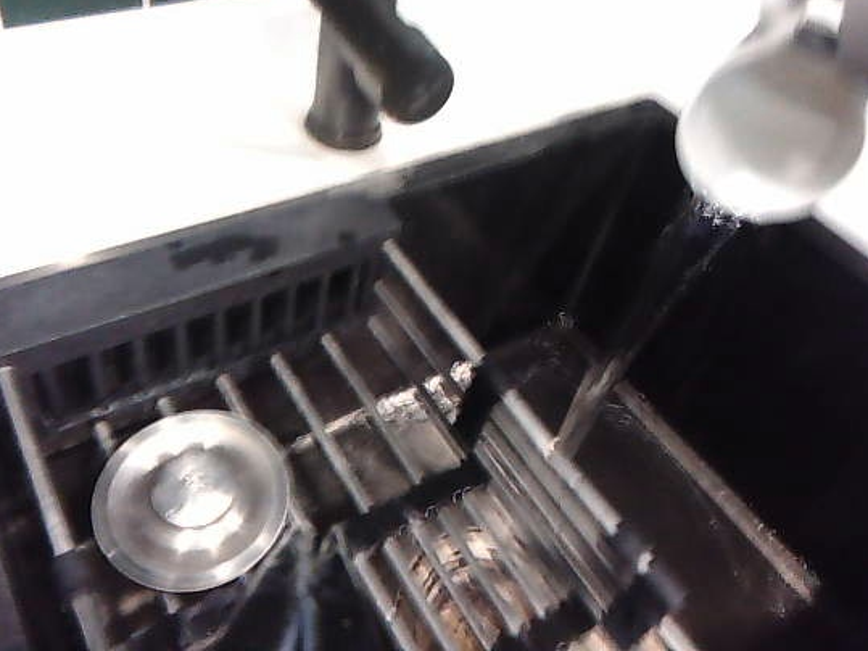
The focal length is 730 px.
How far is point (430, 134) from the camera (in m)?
0.474
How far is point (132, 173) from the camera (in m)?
0.400
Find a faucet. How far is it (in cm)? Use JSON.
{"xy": [379, 66], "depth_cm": 34.6}
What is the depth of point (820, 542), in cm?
49.1
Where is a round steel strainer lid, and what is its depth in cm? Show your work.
Location: (189, 505)
Edges: (92, 501), (287, 501)
Size in the image = 287 - 92 = 195 px
Physical size ~ 8.6 cm
Distance = focal length * physical size / size in the image = 730 * 8.6 / 195 = 32.2 cm
